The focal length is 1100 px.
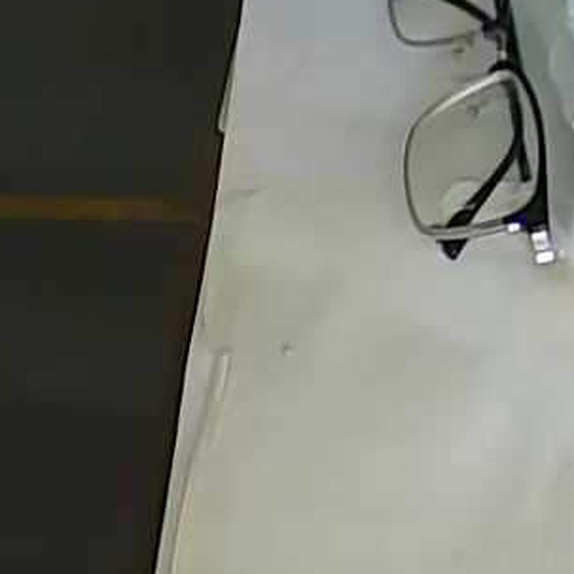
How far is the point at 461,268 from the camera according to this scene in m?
0.32

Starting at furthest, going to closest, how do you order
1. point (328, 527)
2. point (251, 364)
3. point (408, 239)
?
point (408, 239)
point (251, 364)
point (328, 527)

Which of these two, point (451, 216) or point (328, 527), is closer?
point (328, 527)

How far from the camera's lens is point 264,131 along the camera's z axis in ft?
1.16

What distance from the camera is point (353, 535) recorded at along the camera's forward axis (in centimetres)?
26.2

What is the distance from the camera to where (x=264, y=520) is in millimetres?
265

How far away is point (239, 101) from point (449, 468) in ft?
0.48

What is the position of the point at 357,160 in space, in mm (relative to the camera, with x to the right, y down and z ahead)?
(22, -39, 348)

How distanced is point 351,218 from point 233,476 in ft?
0.31

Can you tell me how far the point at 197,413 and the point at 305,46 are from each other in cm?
15.8

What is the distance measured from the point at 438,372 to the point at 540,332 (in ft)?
0.10

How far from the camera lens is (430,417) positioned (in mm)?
282

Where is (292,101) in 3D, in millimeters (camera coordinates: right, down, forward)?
(2, -60, 367)

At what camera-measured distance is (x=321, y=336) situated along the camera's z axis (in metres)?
0.30

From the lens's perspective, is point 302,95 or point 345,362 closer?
point 345,362

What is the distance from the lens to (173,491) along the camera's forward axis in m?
0.27

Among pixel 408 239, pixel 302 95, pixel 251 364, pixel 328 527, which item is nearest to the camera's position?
pixel 328 527

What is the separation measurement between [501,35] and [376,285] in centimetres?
9.5

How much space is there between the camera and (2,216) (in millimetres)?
1379

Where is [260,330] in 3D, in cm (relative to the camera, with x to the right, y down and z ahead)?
(-0.7, 1.2, 29.8)

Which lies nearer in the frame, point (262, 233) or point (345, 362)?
point (345, 362)

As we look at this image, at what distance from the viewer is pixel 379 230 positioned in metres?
0.33

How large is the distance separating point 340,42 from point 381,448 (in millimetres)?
164
